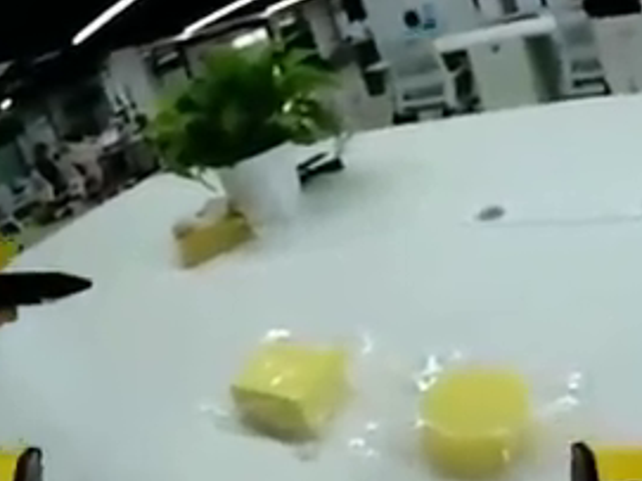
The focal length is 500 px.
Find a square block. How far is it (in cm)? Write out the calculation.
Location: (290, 382)
Edge pixels: (233, 381), (343, 398)
Size in the image = √((343 - 233)² + (398 - 381)²) = 111 px
Real size ≈ 9.7 cm
Distance from the camera = focal length · real size / size in the image = 500 · 9.7 / 111 = 43.7 cm
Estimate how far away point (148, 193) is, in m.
1.80
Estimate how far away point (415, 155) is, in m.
1.03
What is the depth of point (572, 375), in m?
0.34
